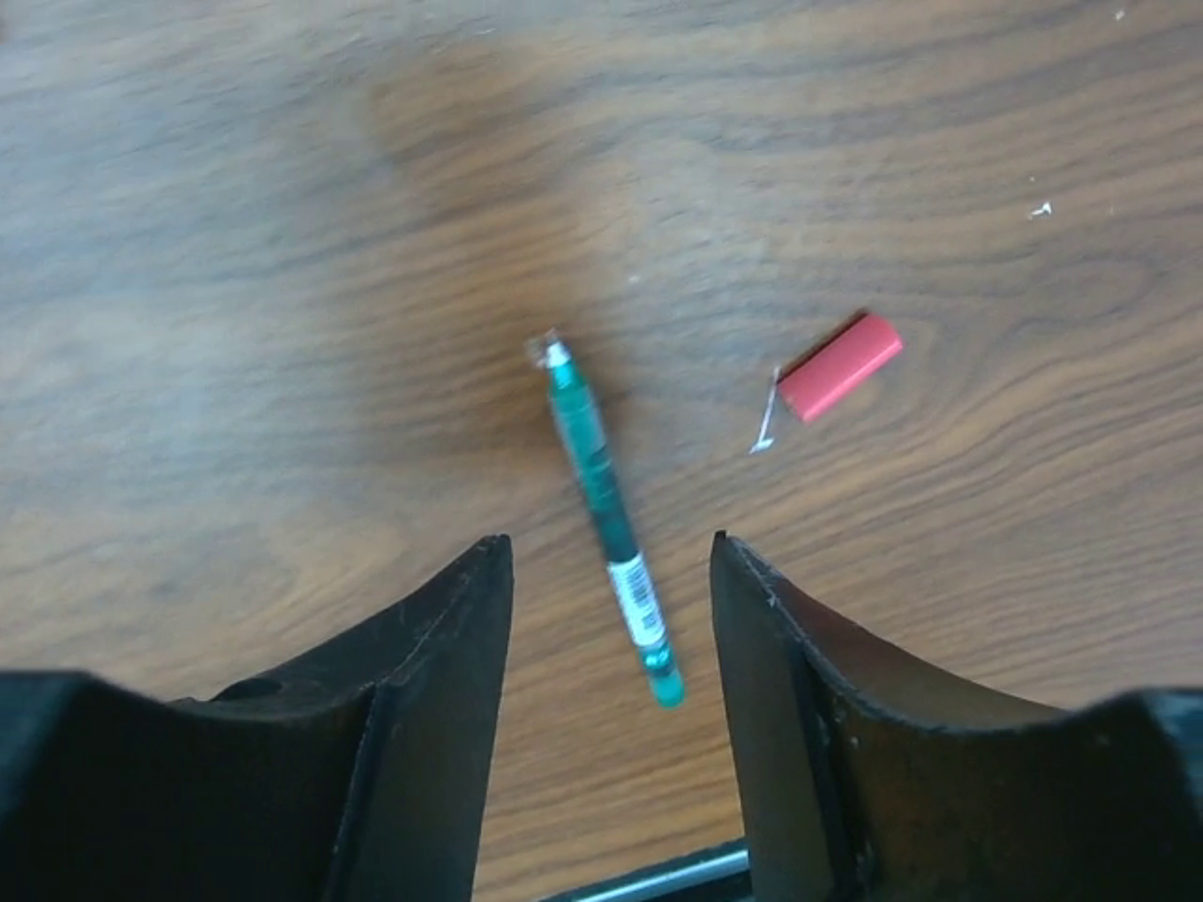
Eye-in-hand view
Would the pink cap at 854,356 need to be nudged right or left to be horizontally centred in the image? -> Left
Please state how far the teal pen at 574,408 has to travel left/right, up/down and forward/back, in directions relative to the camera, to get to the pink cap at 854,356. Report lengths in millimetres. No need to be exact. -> 68mm right, 14mm up and 9mm forward
